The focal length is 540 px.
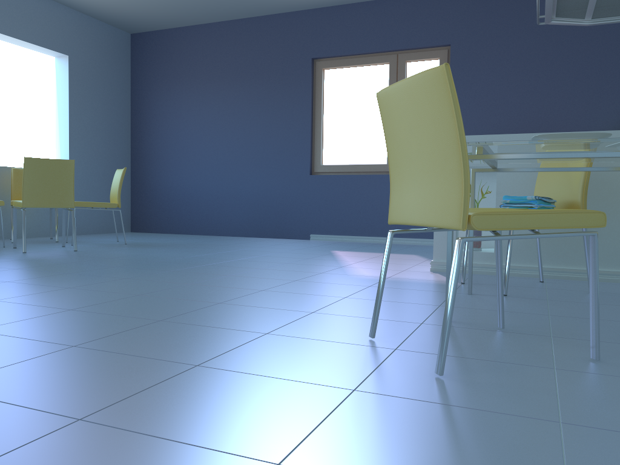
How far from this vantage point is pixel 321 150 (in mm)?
5871

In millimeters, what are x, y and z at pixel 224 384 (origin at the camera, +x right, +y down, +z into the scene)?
(-181, 322, 1134)

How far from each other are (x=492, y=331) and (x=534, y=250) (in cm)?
150

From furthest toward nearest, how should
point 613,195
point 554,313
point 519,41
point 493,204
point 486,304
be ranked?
point 519,41, point 493,204, point 613,195, point 486,304, point 554,313

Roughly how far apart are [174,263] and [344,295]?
153 cm

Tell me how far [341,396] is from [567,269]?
2.28 metres

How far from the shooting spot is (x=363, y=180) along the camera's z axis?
5.64 metres

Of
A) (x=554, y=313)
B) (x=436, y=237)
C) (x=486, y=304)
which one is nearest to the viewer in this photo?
(x=554, y=313)

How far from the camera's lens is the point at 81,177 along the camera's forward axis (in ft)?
20.1

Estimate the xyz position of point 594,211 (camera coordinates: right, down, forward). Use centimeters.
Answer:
(70, -5, 132)

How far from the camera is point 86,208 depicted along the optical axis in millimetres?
4687

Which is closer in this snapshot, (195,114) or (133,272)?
(133,272)

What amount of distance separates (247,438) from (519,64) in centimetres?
499

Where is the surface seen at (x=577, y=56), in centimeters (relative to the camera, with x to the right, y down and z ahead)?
(240, -158, 482)

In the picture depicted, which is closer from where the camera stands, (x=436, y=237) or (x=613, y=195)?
(x=613, y=195)

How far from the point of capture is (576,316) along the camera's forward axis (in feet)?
6.28

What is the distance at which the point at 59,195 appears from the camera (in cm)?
407

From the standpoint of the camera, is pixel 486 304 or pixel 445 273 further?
pixel 445 273

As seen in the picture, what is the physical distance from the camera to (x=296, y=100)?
5.91 m

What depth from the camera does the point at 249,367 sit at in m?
1.26

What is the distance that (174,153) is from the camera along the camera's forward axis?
259 inches

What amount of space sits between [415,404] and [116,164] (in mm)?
6256

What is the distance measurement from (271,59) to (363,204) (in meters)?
1.96
